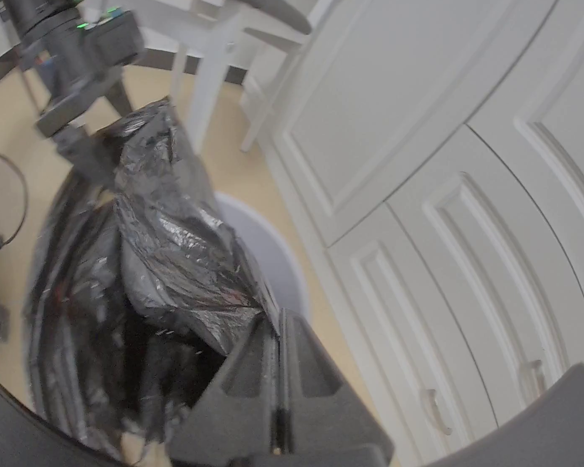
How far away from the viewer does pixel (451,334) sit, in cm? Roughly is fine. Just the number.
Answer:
29
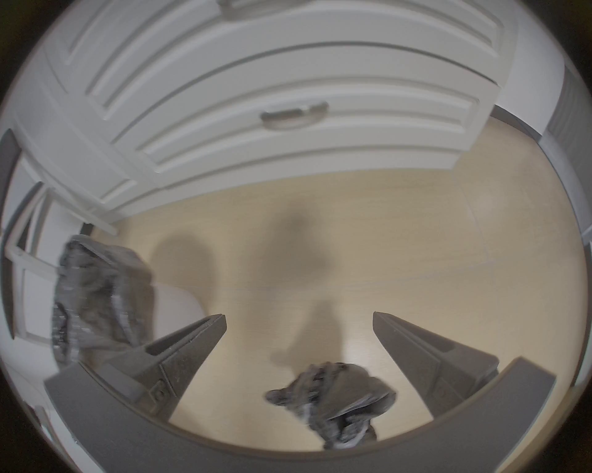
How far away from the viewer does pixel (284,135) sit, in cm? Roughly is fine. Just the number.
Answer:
26
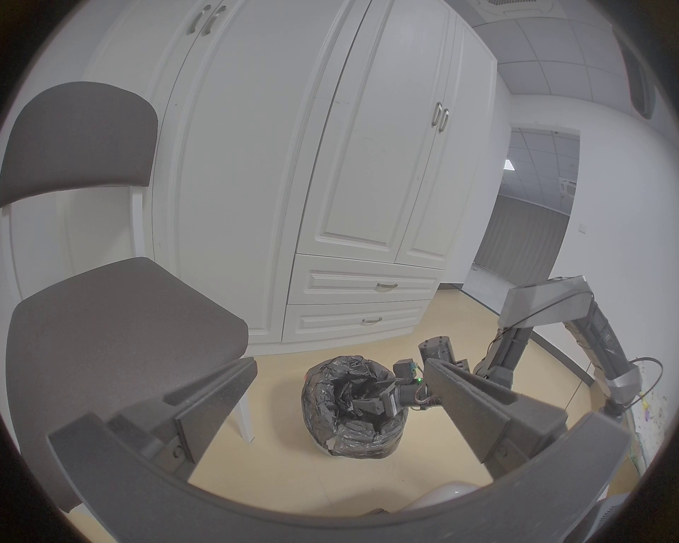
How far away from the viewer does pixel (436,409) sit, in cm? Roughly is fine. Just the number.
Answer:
59
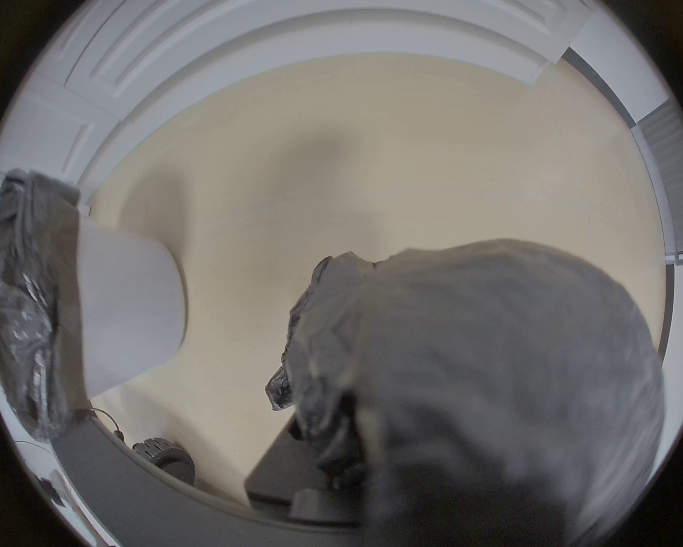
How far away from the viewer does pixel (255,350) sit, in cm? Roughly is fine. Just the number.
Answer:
18
